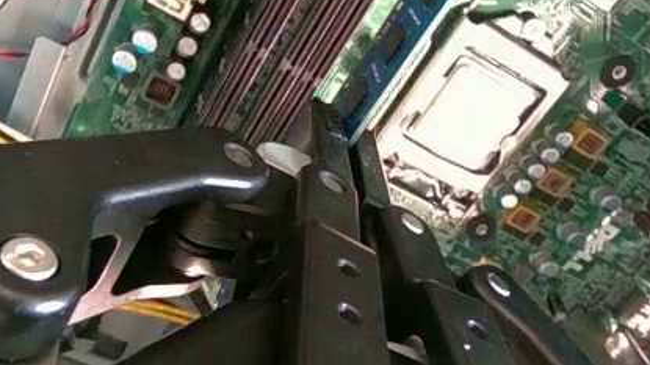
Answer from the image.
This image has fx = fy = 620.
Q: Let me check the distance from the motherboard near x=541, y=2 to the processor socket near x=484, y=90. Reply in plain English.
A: Around 1.3 inches.
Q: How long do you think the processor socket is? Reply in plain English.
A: It comes to about 2.6 inches.
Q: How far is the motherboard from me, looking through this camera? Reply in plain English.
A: The motherboard sits about 7.7 inches away.
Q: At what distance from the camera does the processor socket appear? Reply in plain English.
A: Estimated at 8.1 inches.
